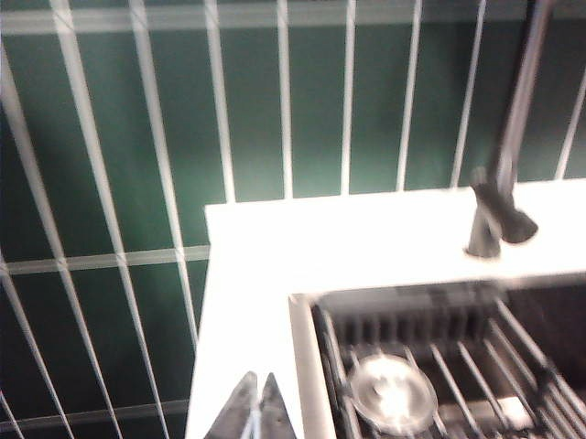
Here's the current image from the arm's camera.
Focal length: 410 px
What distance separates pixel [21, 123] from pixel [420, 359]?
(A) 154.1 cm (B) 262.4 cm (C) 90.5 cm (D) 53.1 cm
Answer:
D
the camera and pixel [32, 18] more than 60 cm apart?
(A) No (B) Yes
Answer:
A
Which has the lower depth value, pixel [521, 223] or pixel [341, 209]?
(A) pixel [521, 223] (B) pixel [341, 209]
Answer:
A
